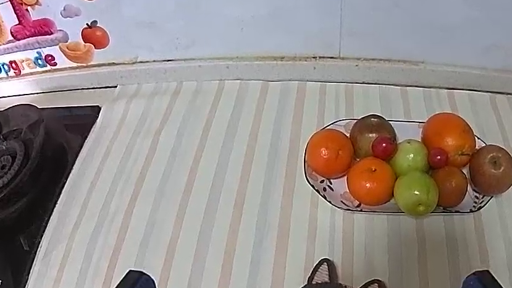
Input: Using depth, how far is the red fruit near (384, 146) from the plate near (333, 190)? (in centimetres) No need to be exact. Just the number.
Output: 9
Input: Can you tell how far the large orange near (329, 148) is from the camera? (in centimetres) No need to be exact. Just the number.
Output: 48
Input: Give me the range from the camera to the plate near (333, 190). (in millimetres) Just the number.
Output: 498
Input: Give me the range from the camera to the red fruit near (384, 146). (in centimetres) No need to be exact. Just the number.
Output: 47
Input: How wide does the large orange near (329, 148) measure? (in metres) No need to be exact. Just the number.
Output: 0.06
